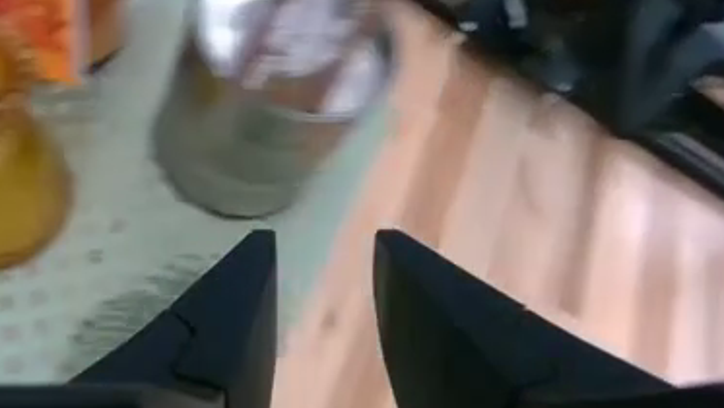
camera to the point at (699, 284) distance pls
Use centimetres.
62 cm

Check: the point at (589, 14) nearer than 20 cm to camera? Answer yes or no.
No

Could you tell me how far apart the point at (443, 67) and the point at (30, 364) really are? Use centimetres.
46 cm

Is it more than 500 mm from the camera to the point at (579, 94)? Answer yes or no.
Yes

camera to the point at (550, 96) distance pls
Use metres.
0.64 m

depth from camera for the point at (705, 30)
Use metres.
0.39 m

